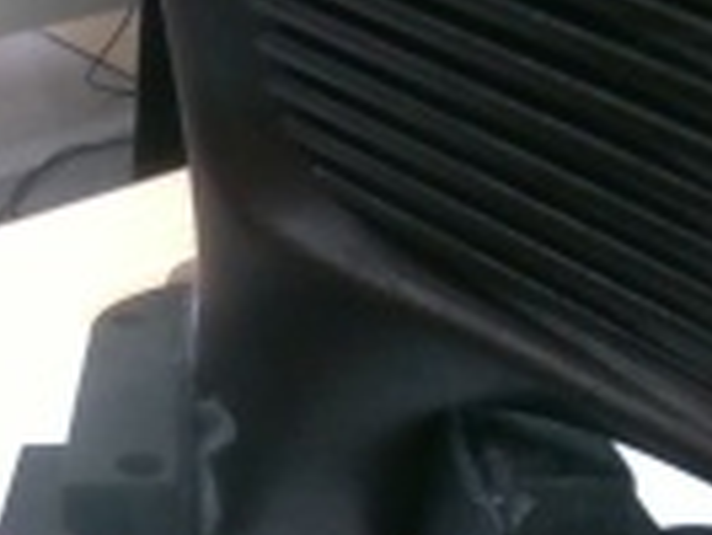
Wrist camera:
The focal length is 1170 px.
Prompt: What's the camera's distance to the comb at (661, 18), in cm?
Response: 6.7

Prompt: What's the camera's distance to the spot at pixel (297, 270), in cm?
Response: 8.1

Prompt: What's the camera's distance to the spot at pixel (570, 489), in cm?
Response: 7.7

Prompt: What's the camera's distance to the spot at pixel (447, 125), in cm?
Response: 7.4

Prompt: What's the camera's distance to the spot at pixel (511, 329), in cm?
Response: 7.8

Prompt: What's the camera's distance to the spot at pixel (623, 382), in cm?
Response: 7.6

